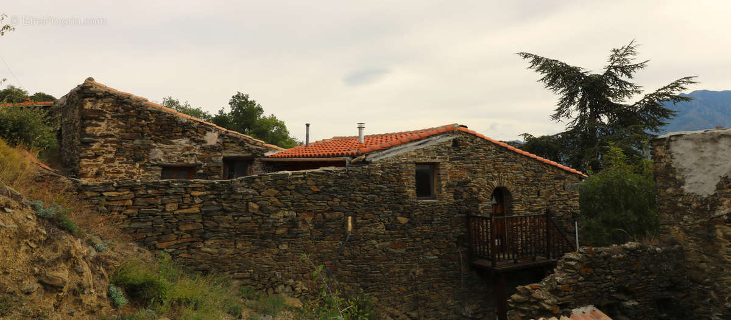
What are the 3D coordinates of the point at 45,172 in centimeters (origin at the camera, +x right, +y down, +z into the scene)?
(-472, 18, 558)

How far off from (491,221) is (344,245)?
3.41 meters

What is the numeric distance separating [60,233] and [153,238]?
71.0 inches

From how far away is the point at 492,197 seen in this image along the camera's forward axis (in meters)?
10.3

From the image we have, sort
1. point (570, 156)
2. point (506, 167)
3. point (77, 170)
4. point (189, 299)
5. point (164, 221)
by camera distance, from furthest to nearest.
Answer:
1. point (570, 156)
2. point (506, 167)
3. point (77, 170)
4. point (164, 221)
5. point (189, 299)

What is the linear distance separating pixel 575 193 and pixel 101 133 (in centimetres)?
1203

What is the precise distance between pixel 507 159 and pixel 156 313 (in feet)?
28.1

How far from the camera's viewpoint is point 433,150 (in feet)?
29.9

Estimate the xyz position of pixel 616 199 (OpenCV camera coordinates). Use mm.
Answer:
(6148, 976, 9250)

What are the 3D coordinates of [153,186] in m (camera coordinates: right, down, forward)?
(-3.32, 0.41, 5.91)

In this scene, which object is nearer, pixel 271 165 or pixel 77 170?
pixel 77 170

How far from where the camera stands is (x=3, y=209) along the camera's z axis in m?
3.71

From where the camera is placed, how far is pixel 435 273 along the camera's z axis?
8.81m

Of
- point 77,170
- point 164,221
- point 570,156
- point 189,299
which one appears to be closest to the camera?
point 189,299

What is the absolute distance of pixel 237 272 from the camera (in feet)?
21.0

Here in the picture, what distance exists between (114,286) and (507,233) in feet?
25.7

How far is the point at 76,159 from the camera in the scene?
8.12m

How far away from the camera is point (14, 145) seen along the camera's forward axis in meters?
6.86

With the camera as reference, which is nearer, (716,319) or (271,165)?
(716,319)

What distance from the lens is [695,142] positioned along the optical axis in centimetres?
634

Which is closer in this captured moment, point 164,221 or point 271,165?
point 164,221

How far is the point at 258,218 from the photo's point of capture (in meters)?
6.67

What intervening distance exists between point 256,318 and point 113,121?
19.4ft
